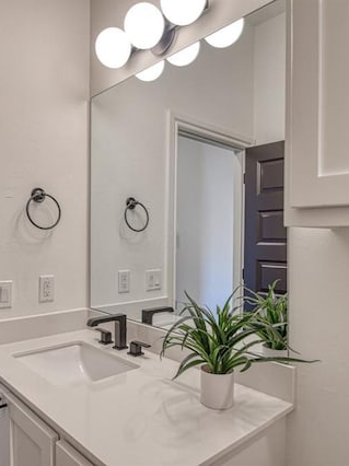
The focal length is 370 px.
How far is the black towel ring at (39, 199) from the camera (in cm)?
161.0
